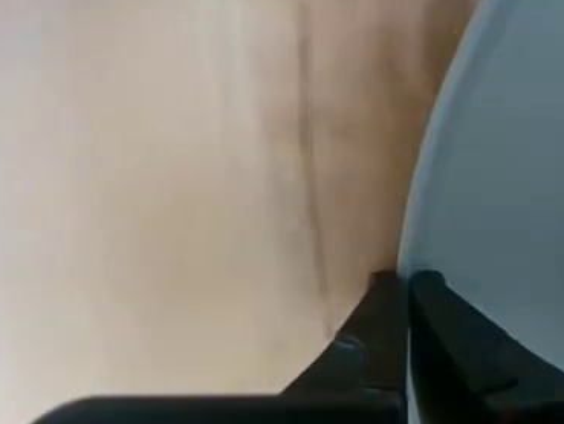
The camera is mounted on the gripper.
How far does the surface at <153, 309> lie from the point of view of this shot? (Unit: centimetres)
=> 10.9 cm
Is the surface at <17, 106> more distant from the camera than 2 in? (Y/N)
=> Y
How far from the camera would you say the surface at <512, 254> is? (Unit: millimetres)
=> 97 mm
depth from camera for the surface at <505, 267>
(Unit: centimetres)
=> 9.8 cm
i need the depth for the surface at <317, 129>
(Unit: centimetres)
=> 9.2 cm
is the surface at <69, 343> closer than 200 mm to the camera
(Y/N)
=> Y
